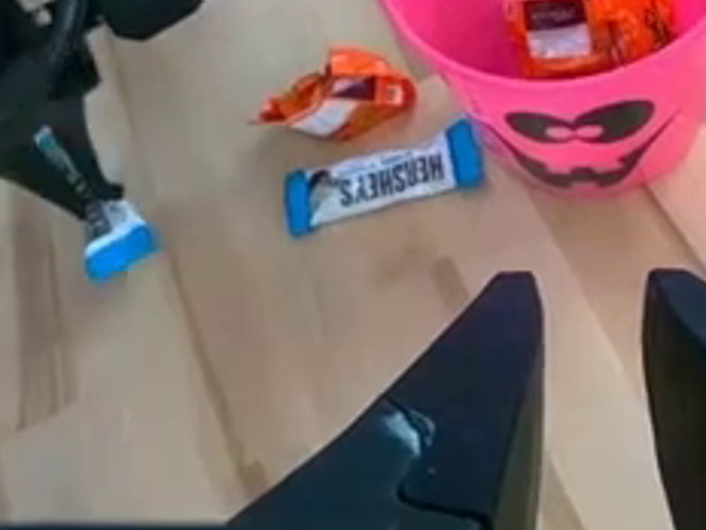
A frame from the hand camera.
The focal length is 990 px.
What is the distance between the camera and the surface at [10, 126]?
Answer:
Approximately 37.3 centimetres
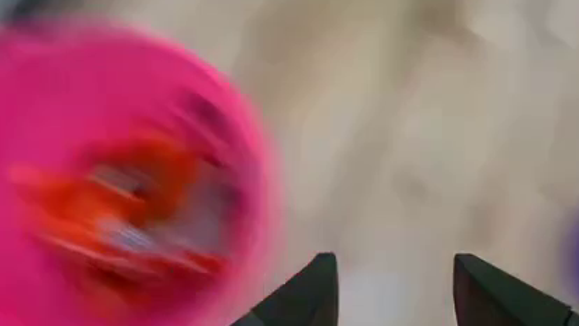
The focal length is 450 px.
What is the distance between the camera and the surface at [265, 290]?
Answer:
Approximately 30.4 centimetres
